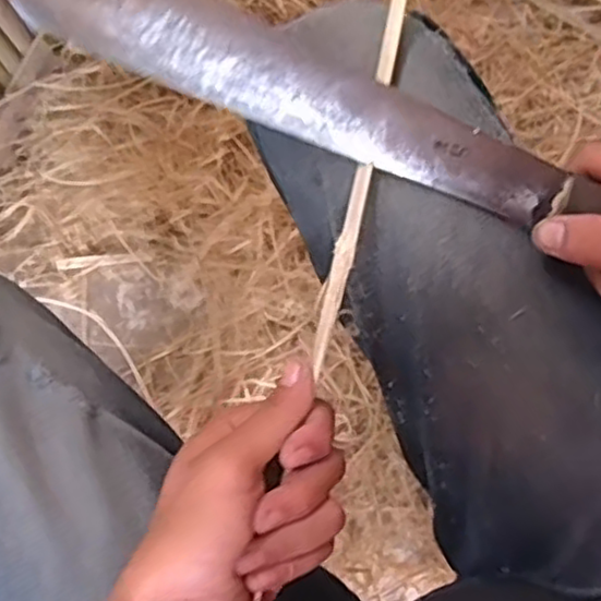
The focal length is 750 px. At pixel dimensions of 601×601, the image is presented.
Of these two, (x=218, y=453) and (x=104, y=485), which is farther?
(x=104, y=485)

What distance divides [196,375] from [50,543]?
45.2 centimetres

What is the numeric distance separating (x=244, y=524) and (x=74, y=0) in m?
0.243

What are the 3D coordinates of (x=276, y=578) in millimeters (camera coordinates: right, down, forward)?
(-11, 129, 346)

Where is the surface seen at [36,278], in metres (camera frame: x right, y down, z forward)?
(-0.302, -0.025, 0.892)

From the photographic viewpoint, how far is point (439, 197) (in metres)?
0.367

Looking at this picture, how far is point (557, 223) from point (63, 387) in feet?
0.887

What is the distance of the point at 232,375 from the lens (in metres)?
0.800

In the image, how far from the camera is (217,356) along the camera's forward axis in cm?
79.5

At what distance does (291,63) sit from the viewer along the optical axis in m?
0.348

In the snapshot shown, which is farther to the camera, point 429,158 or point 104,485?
point 104,485

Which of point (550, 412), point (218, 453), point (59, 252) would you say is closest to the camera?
point (218, 453)

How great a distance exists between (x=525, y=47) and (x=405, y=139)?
2.199 ft

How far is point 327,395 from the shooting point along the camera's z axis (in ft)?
2.520

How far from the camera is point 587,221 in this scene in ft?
1.093

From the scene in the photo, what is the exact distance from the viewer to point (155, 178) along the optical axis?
2.729ft

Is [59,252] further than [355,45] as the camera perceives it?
Yes

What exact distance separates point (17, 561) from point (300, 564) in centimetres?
14.3

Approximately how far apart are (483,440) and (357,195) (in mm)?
148

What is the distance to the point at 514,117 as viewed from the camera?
895mm

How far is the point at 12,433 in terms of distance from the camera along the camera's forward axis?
0.391 meters

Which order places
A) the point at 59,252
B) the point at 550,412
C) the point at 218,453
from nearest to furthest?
the point at 218,453
the point at 550,412
the point at 59,252

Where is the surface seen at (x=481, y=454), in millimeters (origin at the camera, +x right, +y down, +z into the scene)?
(99, 84, 399)
